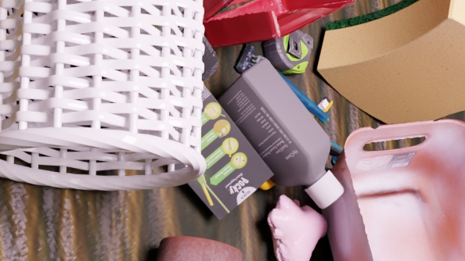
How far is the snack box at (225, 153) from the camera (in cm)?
77.7
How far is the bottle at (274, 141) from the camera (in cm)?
81.9
